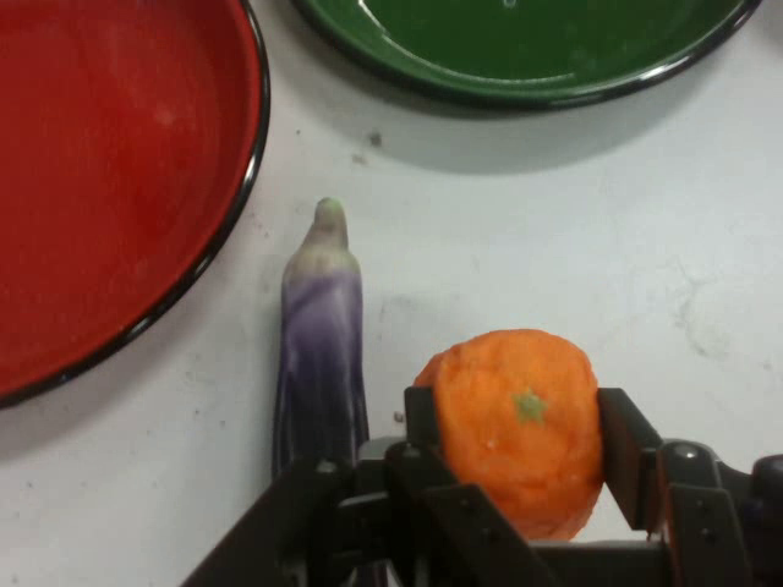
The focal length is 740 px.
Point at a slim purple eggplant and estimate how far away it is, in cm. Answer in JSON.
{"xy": [322, 409], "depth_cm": 24.3}
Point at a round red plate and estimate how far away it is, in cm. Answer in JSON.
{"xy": [135, 100], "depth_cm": 31.3}
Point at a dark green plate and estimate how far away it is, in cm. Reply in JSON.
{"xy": [534, 54], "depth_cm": 31.6}
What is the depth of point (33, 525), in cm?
26.3
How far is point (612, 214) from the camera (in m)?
0.29
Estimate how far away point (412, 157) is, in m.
0.30
